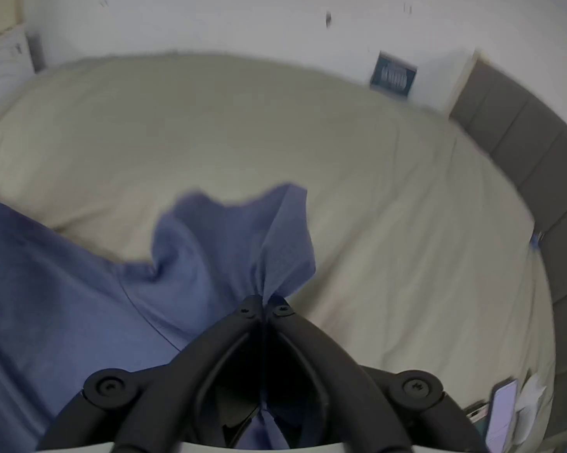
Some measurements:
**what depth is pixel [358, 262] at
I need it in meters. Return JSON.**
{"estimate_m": 0.221}

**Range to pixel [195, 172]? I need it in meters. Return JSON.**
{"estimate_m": 0.244}

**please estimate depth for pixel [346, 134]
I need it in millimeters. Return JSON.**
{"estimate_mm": 356}

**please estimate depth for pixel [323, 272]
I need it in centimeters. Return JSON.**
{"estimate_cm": 20.9}

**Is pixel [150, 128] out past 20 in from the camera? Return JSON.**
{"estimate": false}

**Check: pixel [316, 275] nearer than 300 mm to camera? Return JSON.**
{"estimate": true}

